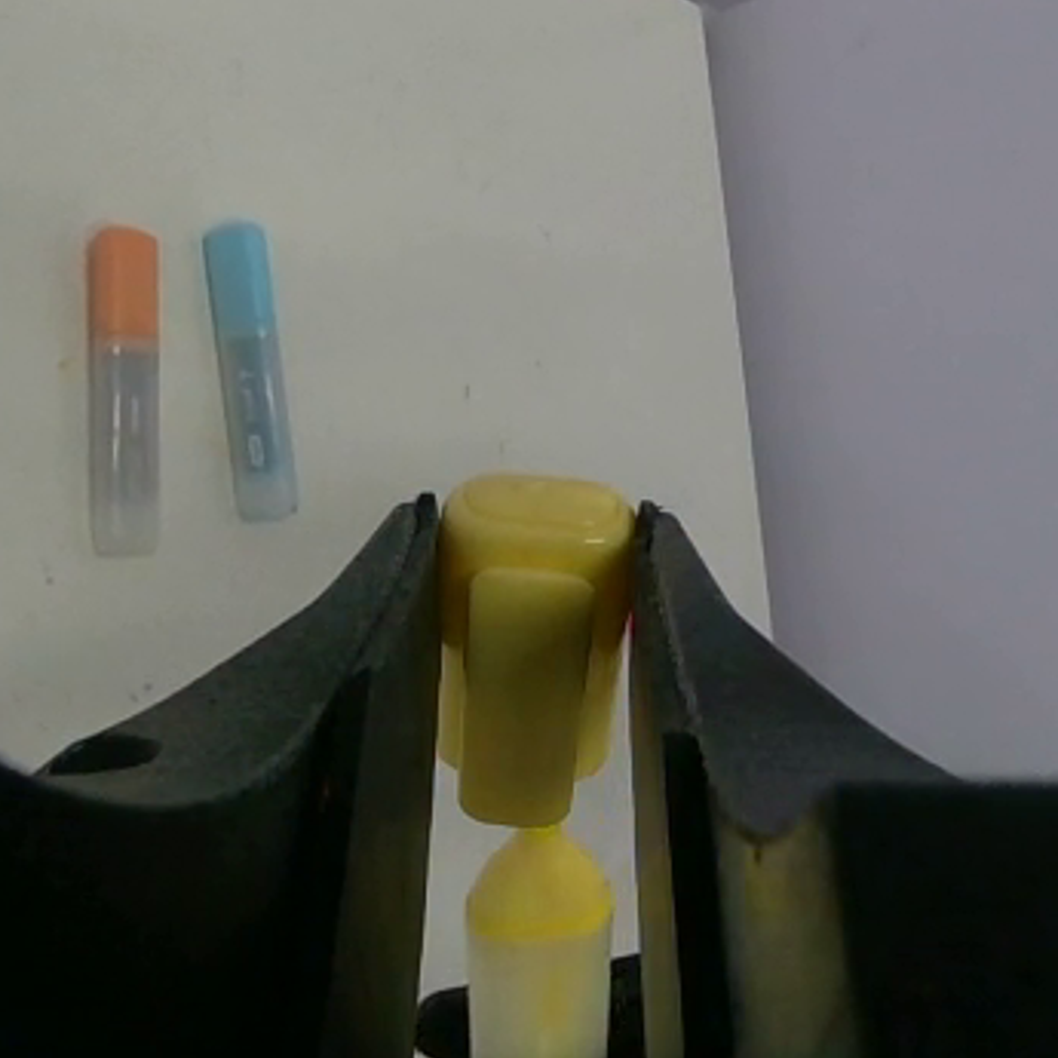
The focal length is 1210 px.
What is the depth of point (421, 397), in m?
0.57
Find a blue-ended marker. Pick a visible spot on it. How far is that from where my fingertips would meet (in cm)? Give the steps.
Where the fingertips would meet: pixel (545, 534), depth ≈ 14.9 cm
Blue-ended marker: pixel (234, 246), depth ≈ 47.9 cm
Ahead = object depth - fingertip depth = 47.9 - 14.9 = 33.0 cm
Right of the fingertips ≈ -13.8 cm
Down from the fingertips ≈ -7.5 cm
Straight-line distance = sqrt(ahead^2 + right^2 + down^2) = sqrt(33.0^2 + (-13.8)^2 + (-7.5)^2) = 36.5 cm
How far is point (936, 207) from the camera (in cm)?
80.1
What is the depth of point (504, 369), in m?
0.63
